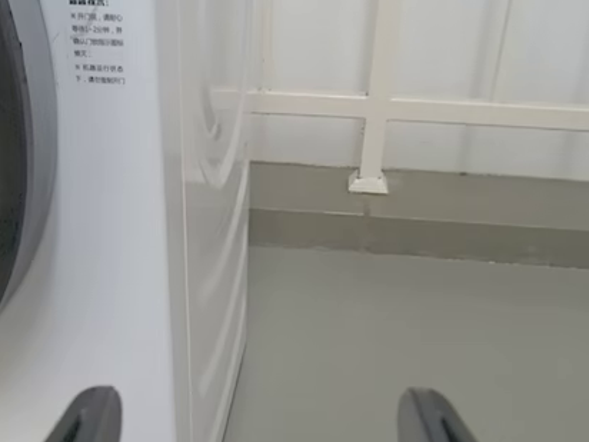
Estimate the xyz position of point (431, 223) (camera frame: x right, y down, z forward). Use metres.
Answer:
(0.243, 0.010, 1.320)

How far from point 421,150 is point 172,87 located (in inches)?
45.27

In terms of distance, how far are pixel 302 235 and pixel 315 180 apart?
0.16 meters

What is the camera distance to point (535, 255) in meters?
1.32

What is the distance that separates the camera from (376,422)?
2.898 feet

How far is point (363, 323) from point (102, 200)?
0.72 meters

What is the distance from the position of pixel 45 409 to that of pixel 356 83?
3.478ft

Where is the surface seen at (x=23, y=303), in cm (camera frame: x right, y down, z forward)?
(-19.4, 5.8, 48.4)

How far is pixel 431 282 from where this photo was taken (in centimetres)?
125.0

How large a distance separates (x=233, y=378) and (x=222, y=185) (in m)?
0.32

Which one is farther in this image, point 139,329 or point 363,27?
point 363,27

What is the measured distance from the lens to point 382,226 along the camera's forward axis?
4.360 ft

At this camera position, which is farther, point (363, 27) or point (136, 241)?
point (363, 27)

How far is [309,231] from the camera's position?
4.407 feet

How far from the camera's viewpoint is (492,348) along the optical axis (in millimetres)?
1062

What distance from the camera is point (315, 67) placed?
144.7 centimetres

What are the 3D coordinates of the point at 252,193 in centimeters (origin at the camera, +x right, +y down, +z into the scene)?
(-8.8, -5.0, 139.5)

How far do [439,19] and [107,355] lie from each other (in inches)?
42.71

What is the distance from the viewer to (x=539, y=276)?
4.217ft

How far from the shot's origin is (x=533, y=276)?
1285mm
